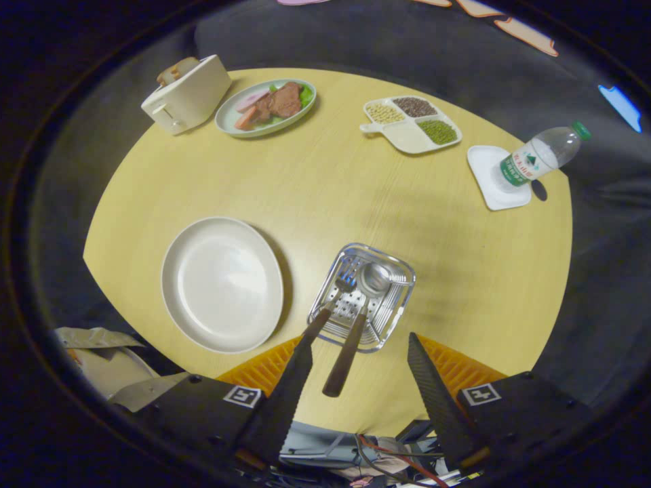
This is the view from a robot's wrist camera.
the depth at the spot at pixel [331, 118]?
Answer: 35.9 centimetres
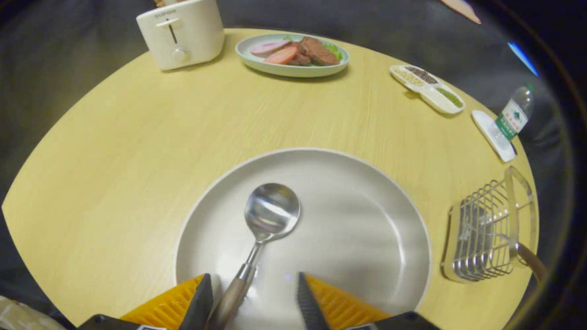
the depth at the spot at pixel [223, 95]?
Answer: 29.5 centimetres
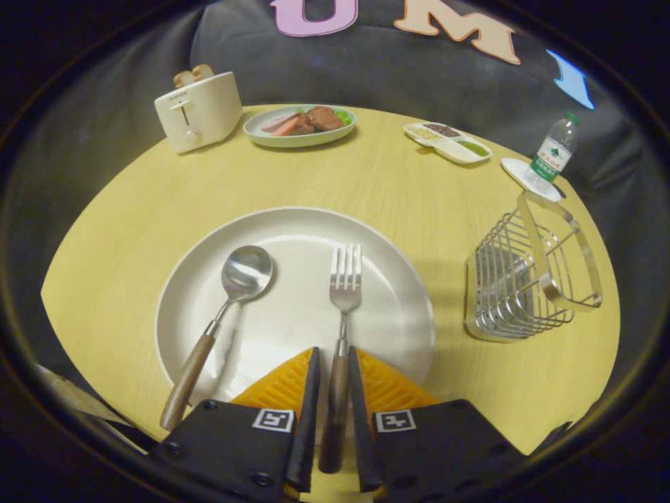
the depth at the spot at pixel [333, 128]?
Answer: 34.1 centimetres
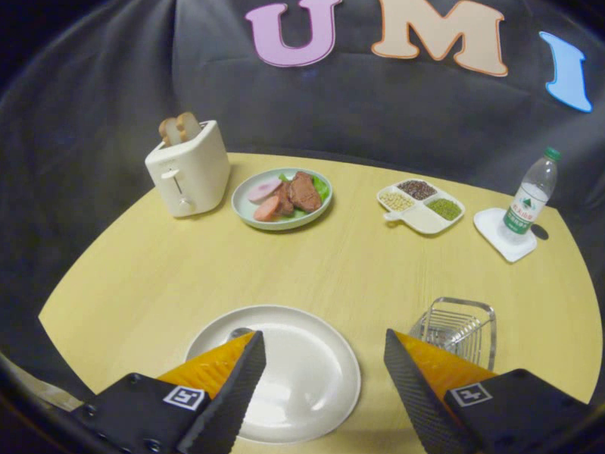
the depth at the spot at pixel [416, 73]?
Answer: 43.5 centimetres
